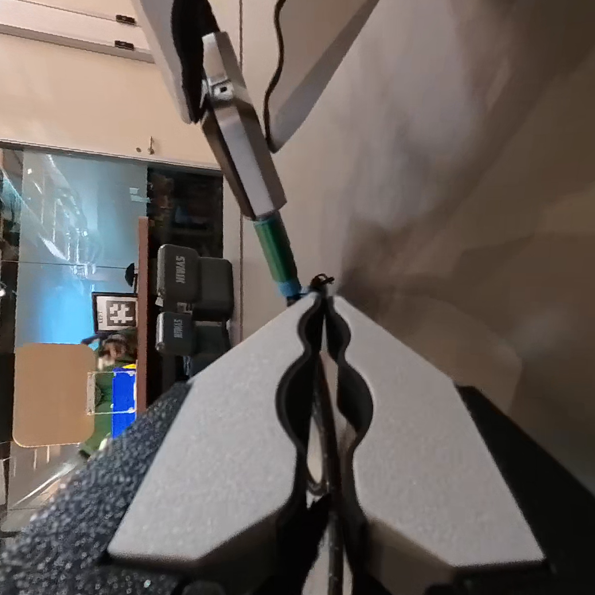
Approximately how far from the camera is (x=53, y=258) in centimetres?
384.7

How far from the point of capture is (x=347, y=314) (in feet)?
0.394

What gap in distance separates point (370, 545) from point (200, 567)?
0.083 feet

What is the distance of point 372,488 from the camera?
7.0 cm

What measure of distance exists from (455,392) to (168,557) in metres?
0.060

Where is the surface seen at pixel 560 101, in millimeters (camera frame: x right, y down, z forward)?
(60, -43, 106)

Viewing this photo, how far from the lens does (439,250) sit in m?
0.149

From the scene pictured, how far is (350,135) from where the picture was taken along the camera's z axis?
231mm

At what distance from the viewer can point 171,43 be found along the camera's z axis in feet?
0.465

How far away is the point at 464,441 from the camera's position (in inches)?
3.12

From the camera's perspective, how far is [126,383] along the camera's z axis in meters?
1.738

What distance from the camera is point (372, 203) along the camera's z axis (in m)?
0.202

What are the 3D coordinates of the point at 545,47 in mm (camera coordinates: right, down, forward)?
(59, -58, 113)

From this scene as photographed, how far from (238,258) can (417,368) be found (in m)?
0.473

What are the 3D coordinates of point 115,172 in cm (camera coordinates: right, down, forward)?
(-151.3, -101.3, 414.1)

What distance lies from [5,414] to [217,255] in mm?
2870
